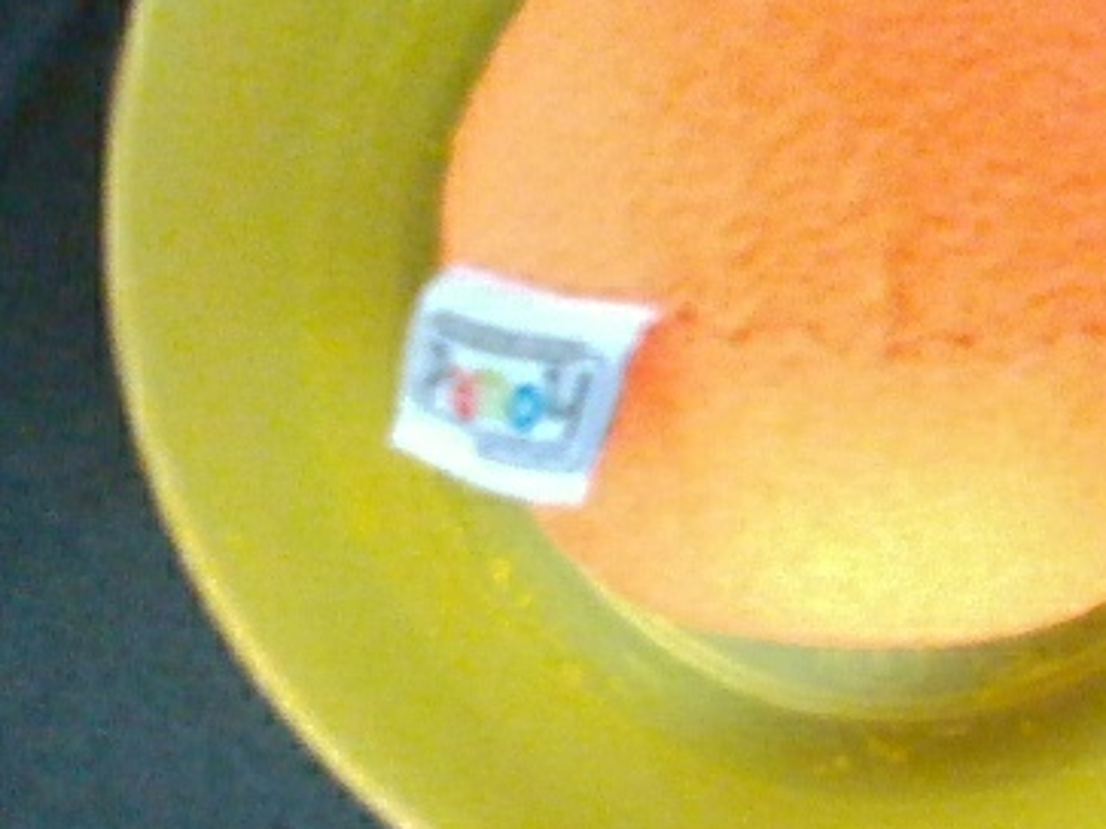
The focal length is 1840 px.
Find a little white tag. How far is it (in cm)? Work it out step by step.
Location: (519, 382)
Opposite edges: (495, 493), (538, 291)
Size in pixels = sqrt((538 - 495)^2 + (493 - 291)^2) = 207 px
True size: about 1.5 cm
Distance = focal length * true size / size in pixels = 1840 * 1.5 / 207 = 13.3 cm
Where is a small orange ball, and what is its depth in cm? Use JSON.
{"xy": [891, 269], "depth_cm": 12.3}
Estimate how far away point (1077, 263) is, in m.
0.125
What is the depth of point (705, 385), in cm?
12.7
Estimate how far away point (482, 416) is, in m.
0.131
